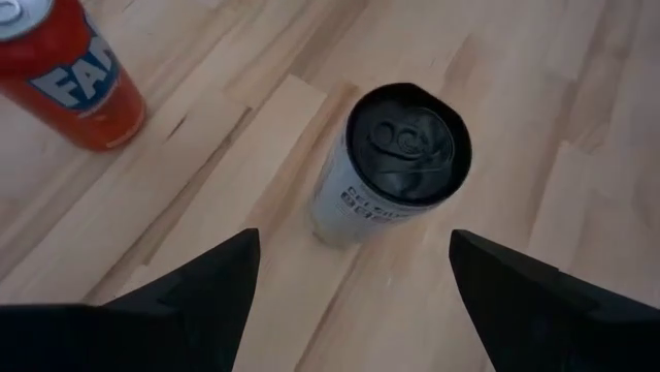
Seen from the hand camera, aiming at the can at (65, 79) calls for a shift up.
